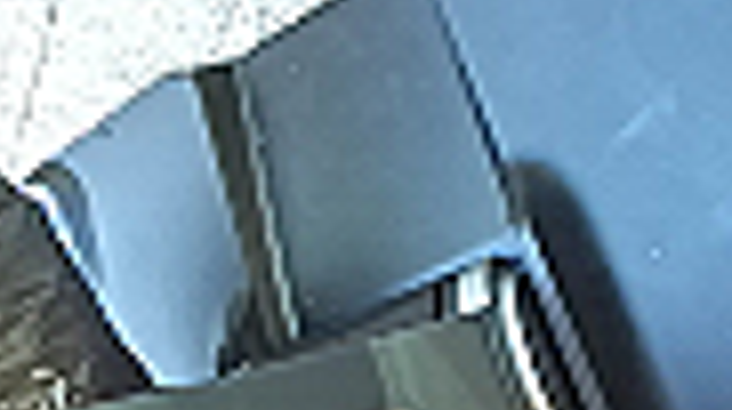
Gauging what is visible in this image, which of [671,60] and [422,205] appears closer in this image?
[671,60]

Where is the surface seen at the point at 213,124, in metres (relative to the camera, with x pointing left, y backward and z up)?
(0.114, -0.585, 0.060)

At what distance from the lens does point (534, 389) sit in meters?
0.31

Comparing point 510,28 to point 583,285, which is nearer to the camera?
point 583,285

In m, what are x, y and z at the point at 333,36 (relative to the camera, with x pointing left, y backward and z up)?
(0.022, -0.564, 0.125)

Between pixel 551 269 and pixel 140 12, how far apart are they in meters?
0.74

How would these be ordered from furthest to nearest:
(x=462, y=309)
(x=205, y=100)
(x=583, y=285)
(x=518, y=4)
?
1. (x=205, y=100)
2. (x=518, y=4)
3. (x=583, y=285)
4. (x=462, y=309)

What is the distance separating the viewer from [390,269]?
48.9cm

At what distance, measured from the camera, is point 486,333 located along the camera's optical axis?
1.041 ft

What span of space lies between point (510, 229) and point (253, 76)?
0.896 feet

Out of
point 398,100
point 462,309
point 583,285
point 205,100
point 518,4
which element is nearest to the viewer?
point 462,309

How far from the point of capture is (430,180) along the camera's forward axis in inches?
18.89

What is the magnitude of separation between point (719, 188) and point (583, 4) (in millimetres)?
139

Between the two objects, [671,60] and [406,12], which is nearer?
[671,60]

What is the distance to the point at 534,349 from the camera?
0.33 metres

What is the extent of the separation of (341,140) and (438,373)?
0.28 m

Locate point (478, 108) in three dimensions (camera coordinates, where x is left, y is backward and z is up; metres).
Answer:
(-0.072, -0.463, 0.061)

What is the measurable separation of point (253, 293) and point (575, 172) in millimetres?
245

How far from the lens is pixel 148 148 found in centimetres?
60.0

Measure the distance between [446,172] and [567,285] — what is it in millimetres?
121

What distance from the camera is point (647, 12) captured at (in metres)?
0.41

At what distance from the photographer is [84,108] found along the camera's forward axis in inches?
39.36

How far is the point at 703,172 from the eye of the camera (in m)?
0.37
